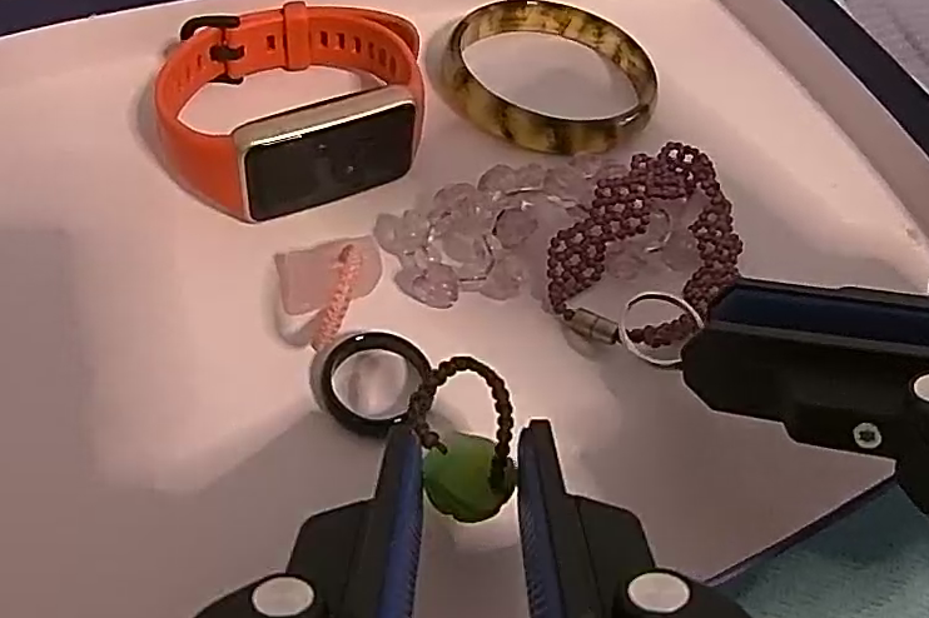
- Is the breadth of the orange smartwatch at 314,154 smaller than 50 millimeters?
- No
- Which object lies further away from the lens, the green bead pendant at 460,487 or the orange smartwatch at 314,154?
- the orange smartwatch
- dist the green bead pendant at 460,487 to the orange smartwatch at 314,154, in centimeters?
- It's about 7.6 centimeters.
